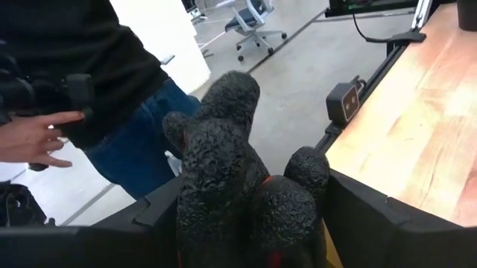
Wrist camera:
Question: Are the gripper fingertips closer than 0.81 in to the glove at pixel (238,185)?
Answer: No.

